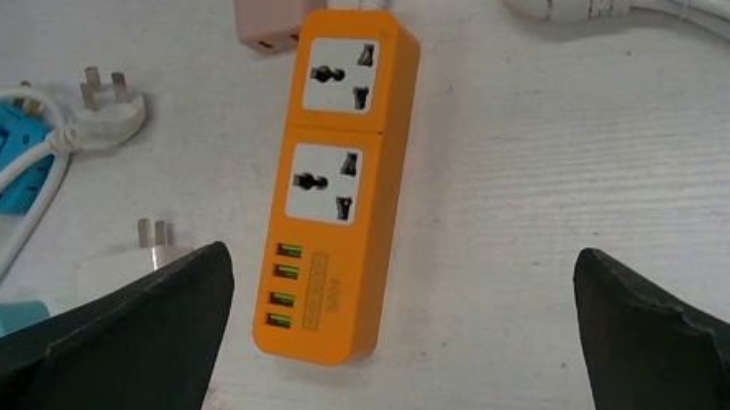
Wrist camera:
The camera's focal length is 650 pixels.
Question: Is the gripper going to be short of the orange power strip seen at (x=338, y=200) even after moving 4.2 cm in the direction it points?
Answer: Yes

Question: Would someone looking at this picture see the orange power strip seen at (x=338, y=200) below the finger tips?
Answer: No

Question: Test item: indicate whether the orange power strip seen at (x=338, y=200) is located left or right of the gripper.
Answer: Left

